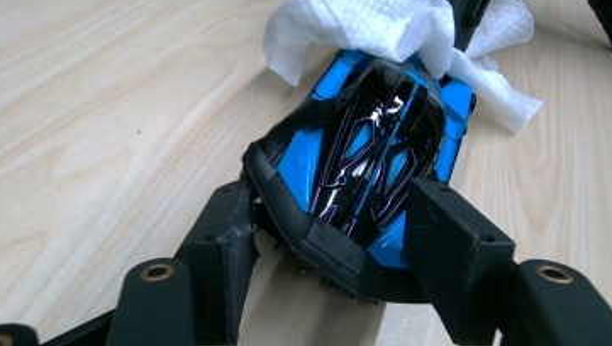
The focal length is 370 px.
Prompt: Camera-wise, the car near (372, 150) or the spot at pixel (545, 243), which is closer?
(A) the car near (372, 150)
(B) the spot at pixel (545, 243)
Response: (A) the car near (372, 150)

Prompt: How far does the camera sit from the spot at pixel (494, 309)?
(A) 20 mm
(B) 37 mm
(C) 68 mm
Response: (C) 68 mm

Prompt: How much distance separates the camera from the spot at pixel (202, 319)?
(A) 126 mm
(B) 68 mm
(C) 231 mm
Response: (B) 68 mm

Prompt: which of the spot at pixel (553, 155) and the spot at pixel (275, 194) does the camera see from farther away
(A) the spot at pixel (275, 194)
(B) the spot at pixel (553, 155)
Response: (B) the spot at pixel (553, 155)

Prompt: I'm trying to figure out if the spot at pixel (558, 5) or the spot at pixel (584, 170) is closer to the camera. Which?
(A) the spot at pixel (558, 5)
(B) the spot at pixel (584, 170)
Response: (B) the spot at pixel (584, 170)

